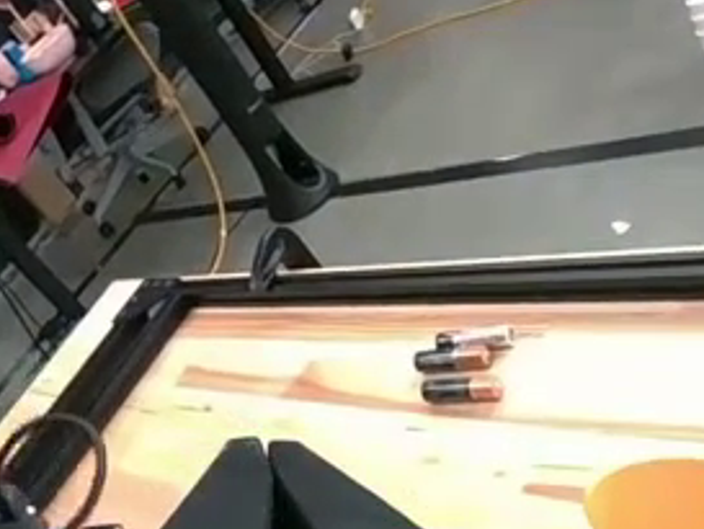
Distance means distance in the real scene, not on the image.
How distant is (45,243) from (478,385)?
135.63 inches

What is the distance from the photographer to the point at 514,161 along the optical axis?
239.4 centimetres

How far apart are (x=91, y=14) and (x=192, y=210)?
0.853m

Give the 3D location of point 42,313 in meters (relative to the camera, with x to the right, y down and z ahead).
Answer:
(-1.233, 0.191, 3.183)

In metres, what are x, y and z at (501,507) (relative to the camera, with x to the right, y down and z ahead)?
(0.078, 0.131, 0.463)

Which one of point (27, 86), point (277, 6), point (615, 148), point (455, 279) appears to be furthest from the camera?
point (277, 6)

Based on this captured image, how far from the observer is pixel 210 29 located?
8.225 feet

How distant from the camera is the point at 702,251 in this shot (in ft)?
1.703

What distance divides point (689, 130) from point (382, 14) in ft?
6.275

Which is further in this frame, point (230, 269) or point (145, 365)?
point (230, 269)

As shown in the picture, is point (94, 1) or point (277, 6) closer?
point (94, 1)

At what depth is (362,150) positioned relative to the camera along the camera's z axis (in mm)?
2913

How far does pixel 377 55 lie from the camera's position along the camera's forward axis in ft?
11.420

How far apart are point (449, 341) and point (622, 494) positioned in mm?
223

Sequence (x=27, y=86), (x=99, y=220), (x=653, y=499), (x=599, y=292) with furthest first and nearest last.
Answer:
(x=99, y=220), (x=27, y=86), (x=599, y=292), (x=653, y=499)

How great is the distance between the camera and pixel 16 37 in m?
2.774

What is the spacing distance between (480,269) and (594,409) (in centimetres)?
15.1

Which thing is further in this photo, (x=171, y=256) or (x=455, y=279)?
(x=171, y=256)

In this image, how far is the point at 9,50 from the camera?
104.28 inches

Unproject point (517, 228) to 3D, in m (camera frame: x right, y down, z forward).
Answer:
(0.387, -0.083, 2.169)

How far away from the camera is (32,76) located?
2.560m

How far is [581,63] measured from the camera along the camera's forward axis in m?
2.608

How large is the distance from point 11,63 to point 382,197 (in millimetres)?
1282
